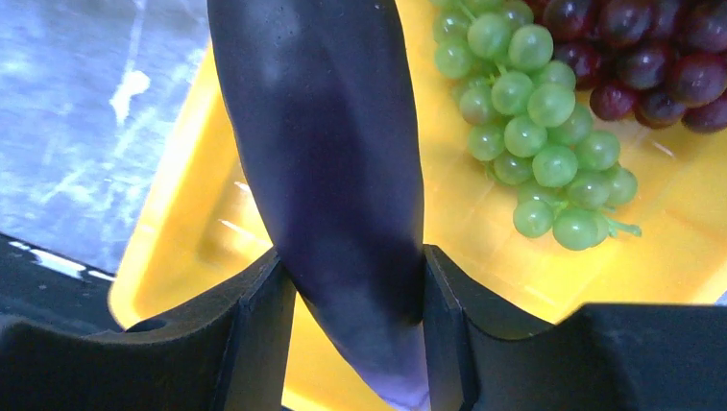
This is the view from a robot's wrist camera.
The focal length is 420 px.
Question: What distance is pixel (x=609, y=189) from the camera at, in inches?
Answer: 7.2

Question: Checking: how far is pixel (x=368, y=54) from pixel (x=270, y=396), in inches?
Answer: 3.2

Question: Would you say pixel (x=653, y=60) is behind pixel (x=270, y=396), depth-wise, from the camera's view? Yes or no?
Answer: yes

